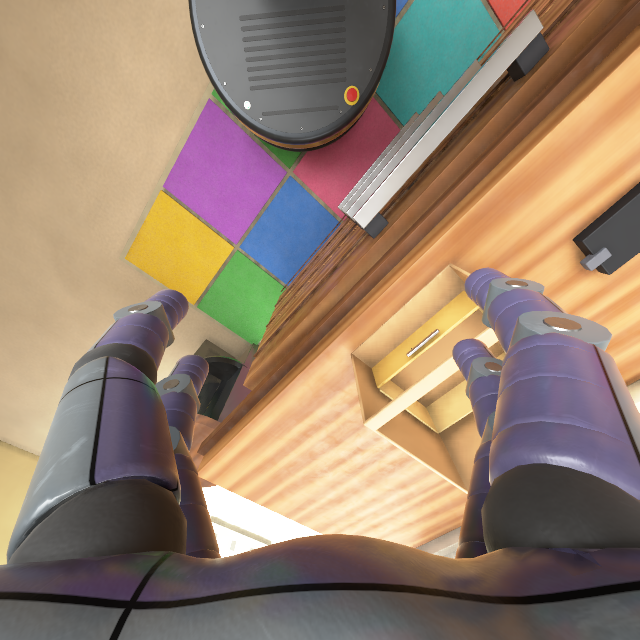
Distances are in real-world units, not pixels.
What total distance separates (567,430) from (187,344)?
1.687 metres

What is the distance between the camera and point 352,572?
1.03 inches

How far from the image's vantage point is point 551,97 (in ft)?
1.119

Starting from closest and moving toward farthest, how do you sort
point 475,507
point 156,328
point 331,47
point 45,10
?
point 475,507 → point 156,328 → point 331,47 → point 45,10

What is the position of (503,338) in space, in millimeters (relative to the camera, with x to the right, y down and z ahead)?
(65, 7, 91)

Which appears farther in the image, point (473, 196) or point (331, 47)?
point (331, 47)

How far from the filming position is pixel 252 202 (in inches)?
45.33

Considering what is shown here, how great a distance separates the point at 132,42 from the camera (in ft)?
3.077

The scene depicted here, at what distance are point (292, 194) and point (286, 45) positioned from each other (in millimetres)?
460

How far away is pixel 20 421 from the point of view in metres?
1.793

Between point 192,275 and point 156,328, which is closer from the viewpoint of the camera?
point 156,328

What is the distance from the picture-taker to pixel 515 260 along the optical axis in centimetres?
38.7

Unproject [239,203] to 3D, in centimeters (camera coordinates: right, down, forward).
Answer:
(-36.4, -52.7, 115.3)

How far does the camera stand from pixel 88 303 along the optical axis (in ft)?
4.579

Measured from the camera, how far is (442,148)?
0.474 m

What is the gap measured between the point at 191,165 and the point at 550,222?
1.253m

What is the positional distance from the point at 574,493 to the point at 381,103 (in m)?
1.324

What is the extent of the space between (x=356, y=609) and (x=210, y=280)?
1428mm

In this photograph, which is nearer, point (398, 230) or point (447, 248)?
point (447, 248)

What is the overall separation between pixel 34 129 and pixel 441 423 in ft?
5.922

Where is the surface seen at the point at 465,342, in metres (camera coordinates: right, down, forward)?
(0.088, 0.014, 0.154)

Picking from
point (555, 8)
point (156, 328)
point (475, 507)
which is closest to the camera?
point (475, 507)

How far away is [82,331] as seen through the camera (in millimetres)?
1473
